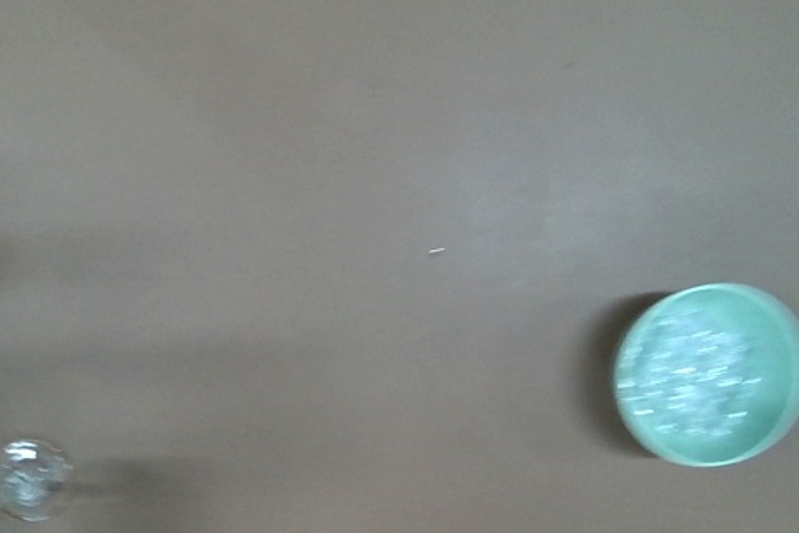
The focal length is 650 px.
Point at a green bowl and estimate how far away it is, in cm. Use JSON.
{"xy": [713, 365], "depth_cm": 49.7}
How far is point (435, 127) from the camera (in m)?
0.51
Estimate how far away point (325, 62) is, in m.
0.50
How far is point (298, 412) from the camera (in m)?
0.53
